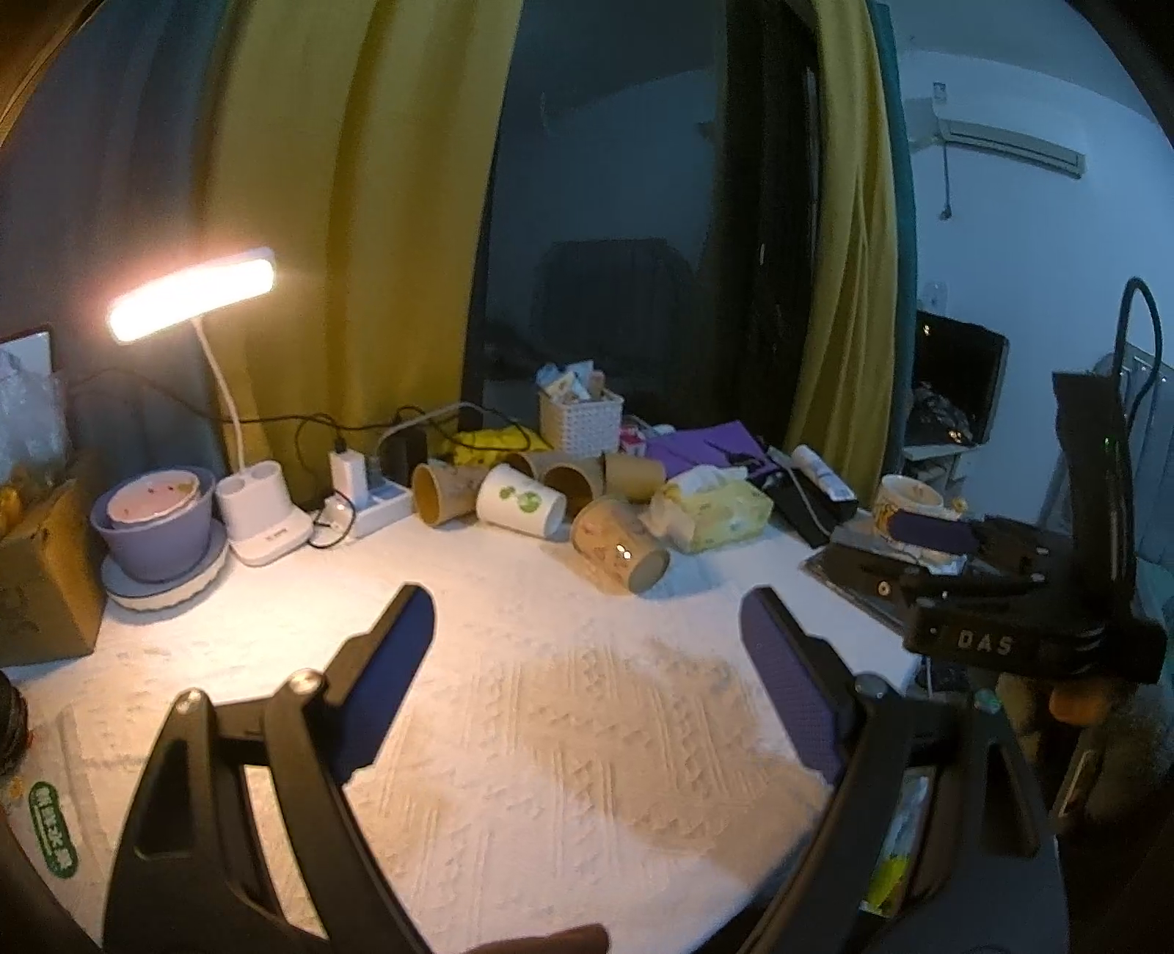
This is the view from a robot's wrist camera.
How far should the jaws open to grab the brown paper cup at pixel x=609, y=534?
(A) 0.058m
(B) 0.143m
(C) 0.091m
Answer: (A)
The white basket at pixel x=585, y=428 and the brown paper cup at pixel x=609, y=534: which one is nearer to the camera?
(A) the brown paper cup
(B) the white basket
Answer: (A)
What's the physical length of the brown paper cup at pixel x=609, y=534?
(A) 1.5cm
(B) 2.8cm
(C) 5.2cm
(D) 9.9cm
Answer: (D)
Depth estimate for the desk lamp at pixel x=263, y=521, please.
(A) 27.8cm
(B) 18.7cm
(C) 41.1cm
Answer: (C)
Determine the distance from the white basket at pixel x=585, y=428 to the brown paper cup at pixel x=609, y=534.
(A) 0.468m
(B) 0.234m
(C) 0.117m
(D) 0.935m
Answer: (B)
